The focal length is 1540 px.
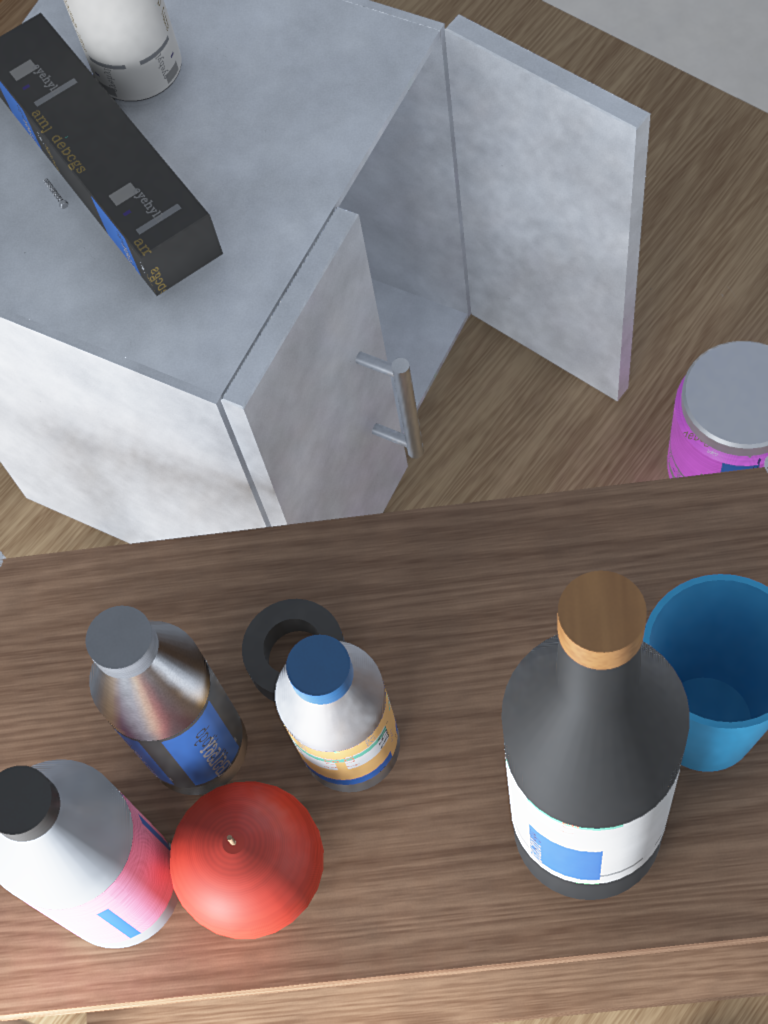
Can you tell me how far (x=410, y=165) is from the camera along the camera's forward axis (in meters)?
1.05

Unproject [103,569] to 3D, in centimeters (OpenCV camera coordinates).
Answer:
(-16.1, 3.3, 88.7)

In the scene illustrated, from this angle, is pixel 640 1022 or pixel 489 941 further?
pixel 640 1022

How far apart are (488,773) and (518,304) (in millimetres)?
432

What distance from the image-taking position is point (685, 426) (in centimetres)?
103.4

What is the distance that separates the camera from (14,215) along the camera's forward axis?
0.89 meters

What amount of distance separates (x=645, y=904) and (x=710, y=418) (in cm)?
36.2

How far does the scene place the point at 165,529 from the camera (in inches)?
42.07

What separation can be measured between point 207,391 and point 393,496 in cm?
33.5

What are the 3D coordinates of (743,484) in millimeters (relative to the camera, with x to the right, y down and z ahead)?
(202, -15, 869)

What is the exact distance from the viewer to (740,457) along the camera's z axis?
40.11 inches

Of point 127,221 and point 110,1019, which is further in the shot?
point 110,1019

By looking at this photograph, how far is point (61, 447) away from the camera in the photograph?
3.332ft

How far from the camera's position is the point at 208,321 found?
84.3 cm

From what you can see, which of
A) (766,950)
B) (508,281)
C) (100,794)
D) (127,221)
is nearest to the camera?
(100,794)

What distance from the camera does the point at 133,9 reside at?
848mm

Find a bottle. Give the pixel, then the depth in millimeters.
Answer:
[164, 700], 712 millimeters

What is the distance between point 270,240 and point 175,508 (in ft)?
0.74
